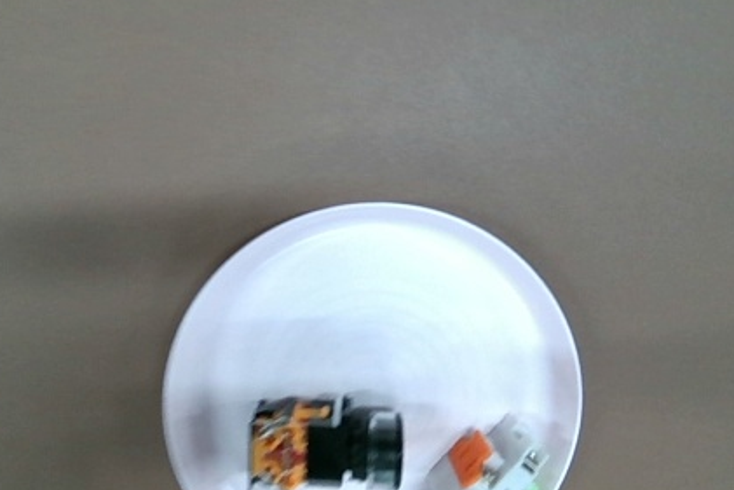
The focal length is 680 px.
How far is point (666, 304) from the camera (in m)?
0.311
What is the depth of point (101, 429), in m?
0.317
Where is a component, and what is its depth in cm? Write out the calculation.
Position in the image: (307, 440)
Edges: (250, 446), (402, 442)
Apparent size = √((402 − 250)² + (446 − 442)²) = 152 px
Physical size ≈ 6.5 cm
Depth = focal length × physical size / apparent size = 680 × 6.5 / 152 = 29.1 cm
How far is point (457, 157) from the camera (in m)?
0.297
